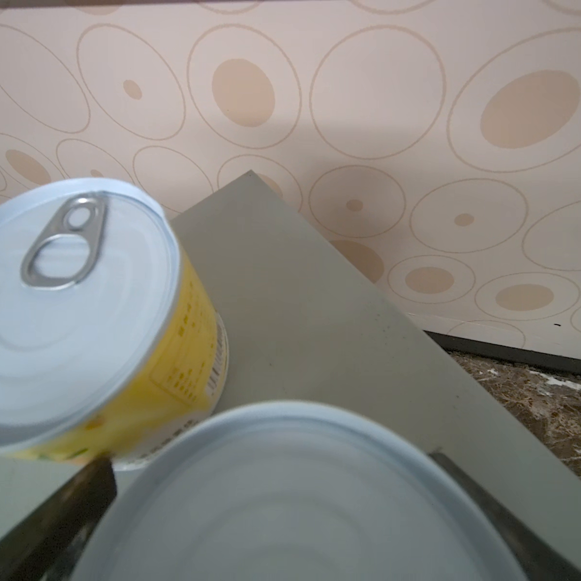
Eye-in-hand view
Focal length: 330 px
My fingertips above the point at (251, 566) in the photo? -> yes
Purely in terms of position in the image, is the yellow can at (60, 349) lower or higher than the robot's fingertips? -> higher
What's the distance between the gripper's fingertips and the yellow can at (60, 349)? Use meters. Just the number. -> 0.063
